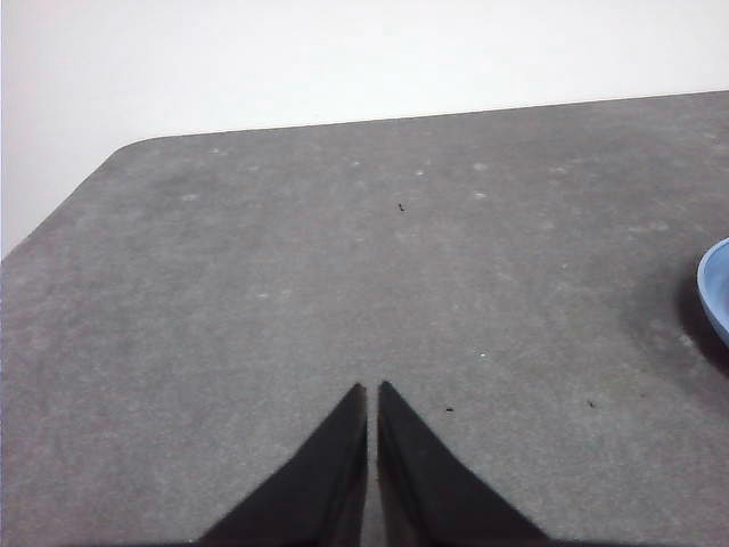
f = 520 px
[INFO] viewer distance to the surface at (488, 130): 64.4 cm
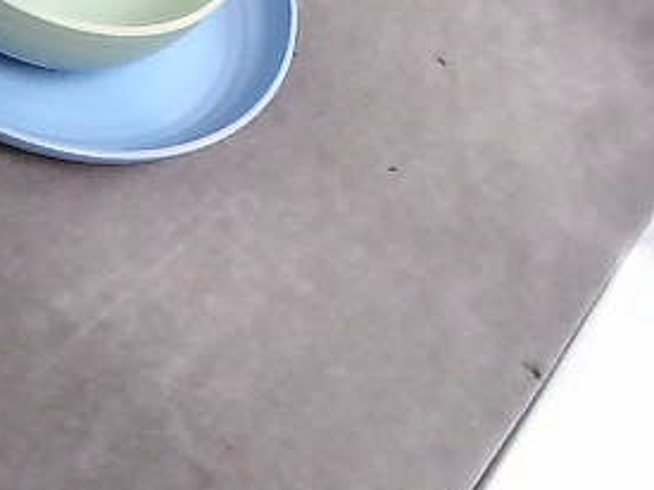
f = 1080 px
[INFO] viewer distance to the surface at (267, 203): 43.9 cm
